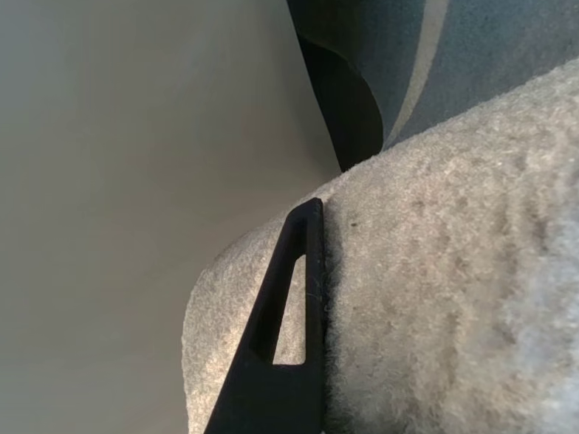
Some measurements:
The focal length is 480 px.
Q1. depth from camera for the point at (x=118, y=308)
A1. 30.0 cm

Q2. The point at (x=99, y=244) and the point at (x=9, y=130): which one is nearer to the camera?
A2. The point at (x=9, y=130)

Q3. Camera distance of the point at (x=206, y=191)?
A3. 30.0 cm

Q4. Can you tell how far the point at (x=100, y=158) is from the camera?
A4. 24.3 cm

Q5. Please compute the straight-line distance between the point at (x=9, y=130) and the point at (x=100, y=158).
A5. 4.3 cm

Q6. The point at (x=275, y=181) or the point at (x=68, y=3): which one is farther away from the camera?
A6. The point at (x=275, y=181)

